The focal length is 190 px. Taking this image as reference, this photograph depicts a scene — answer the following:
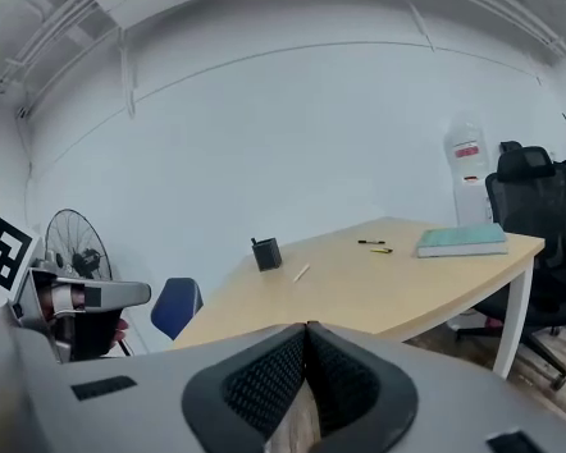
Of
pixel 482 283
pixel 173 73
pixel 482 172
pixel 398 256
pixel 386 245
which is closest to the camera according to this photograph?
pixel 482 283

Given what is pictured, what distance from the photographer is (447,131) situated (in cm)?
112.0

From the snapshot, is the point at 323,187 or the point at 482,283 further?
the point at 323,187

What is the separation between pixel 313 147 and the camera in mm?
1176

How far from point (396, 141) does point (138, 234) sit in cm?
195.0

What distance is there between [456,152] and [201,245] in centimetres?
195.4

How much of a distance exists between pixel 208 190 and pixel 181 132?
0.451m

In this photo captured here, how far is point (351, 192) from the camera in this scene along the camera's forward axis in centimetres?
120.2

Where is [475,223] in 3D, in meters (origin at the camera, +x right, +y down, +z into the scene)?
(1.405, -0.024, 1.018)

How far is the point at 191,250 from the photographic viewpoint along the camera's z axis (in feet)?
4.145

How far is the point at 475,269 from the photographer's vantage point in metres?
0.297

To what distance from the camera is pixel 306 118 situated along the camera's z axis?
1155 mm

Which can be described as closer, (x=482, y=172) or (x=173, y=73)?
(x=482, y=172)

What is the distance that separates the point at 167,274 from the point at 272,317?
3.897 feet

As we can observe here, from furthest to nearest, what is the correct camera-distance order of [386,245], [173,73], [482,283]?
1. [173,73]
2. [386,245]
3. [482,283]

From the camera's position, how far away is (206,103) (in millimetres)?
1157

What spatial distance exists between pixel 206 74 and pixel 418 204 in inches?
70.11

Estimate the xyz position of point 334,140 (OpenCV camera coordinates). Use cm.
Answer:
(32.9, -56.7, 116.7)

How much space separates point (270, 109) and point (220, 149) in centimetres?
41.3

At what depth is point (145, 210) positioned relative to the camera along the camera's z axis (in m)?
1.242

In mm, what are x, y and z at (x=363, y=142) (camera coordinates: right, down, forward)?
(525, -567, 1162)

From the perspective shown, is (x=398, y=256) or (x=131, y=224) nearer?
(x=398, y=256)

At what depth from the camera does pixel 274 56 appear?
3.641 feet
